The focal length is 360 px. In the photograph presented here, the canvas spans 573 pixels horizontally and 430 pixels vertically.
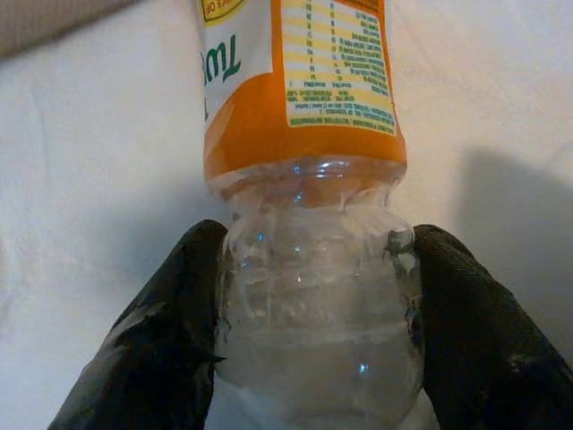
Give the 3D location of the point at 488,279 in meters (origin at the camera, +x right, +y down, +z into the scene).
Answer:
(0.039, 0.013, 0.070)

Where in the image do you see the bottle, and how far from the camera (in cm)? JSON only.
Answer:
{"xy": [299, 99], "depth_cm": 7.7}

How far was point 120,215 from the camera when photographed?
11.5cm

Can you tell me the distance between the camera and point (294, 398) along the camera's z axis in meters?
0.073

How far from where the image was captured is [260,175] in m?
0.080

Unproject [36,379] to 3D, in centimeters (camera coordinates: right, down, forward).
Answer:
(-7.1, 4.8, 10.2)

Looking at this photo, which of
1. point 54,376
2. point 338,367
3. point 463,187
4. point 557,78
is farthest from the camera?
point 557,78

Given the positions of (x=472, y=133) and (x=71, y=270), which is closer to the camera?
(x=71, y=270)

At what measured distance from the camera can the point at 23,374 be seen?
4.03 inches

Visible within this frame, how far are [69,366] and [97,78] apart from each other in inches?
3.60

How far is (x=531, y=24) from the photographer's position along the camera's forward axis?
153 mm

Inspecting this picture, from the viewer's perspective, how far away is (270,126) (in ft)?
0.250

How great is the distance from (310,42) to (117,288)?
89 millimetres

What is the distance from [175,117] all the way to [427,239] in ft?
0.288

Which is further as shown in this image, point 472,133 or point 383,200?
point 472,133

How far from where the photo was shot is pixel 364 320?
0.076 metres

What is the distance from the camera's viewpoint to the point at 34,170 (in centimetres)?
11.4
